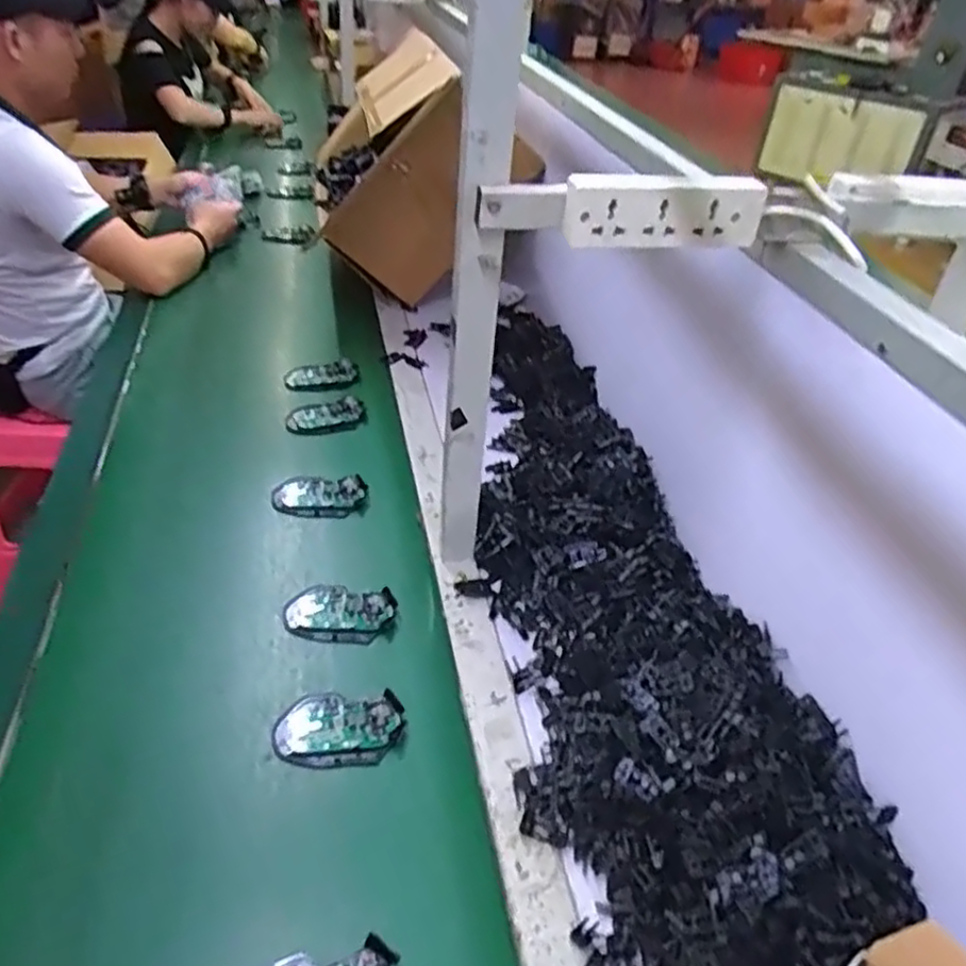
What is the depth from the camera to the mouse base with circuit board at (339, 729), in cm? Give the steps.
Opposite edges: (272, 731), (407, 723)
True size across the line of sight: about 12.4 cm
Size in the image = sqrt((407 - 272)^2 + (731 - 723)^2) = 135 px
Focal length: about 740 px
Distance from the camera = focal length * true size / size in the image = 740 * 12.4 / 135 = 68.0 cm
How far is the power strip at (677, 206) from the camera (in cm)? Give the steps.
Opposite edges: (563, 211), (763, 211)
True size across the line of sight: about 16.7 cm
Size in the image = 763 - 563 = 200 px
Distance from the camera = focal length * true size / size in the image = 740 * 16.7 / 200 = 61.8 cm
